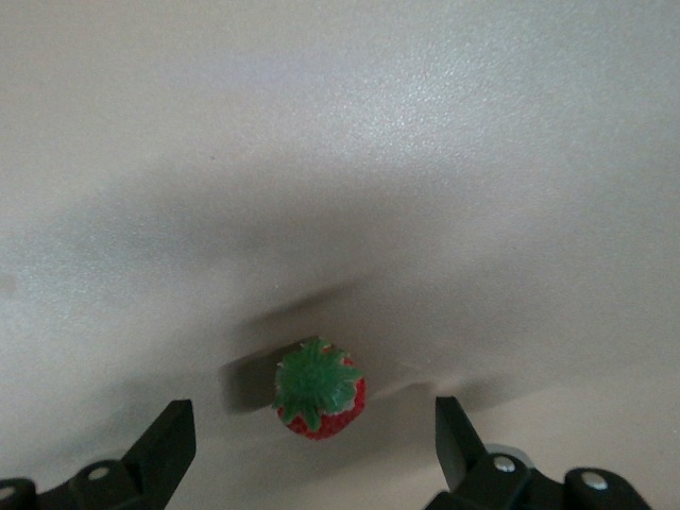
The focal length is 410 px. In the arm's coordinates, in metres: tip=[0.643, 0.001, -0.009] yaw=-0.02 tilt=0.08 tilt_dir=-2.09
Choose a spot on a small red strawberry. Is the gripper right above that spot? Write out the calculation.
Small red strawberry: pixel (320, 383)
Where the gripper would land: (315, 406)
Error right in the picture ≈ 0.005 m
Error up in the picture ≈ 0.023 m
Picture right, in the arm's axes = (cos(yaw), sin(yaw)) = (cos(-0.02), sin(-0.02)) = (1.000, -0.020)
Picture up, in the arm's axes = (-sin(yaw), cos(yaw)) = (0.020, 1.000)
Move = error right * picture right + error up * picture up = 0.005 * (1.000, -0.020) + 0.023 * (0.020, 1.000) = (0.005, 0.023) m
Target = tip + move = (0.643, 0.001) + (0.005, 0.023) = (0.648, 0.024) m
Length of the move = sqrt(0.005^2 + 0.023^2) = 0.024 m
Lined up (within 0.02 m)? 0.024 >= 0.02, so no
